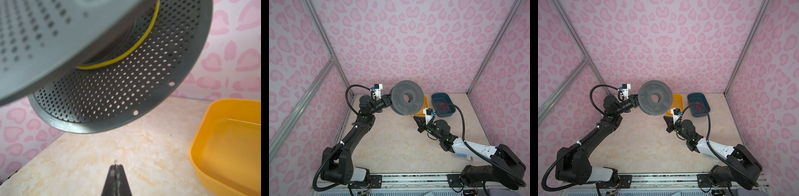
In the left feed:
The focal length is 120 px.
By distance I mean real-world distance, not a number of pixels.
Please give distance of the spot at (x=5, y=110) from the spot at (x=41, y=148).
Roughly 23.7 cm in a straight line.
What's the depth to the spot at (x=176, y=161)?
33.6 cm, roughly.
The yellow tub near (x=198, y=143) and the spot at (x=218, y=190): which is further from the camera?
The yellow tub near (x=198, y=143), by depth.
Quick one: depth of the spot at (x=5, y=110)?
It's 46.2 cm away.
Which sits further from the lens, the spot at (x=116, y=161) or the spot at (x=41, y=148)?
My answer is the spot at (x=41, y=148).
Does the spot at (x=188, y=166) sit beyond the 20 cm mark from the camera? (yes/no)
Yes.
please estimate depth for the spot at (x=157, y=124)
Maybe 46.2 cm.
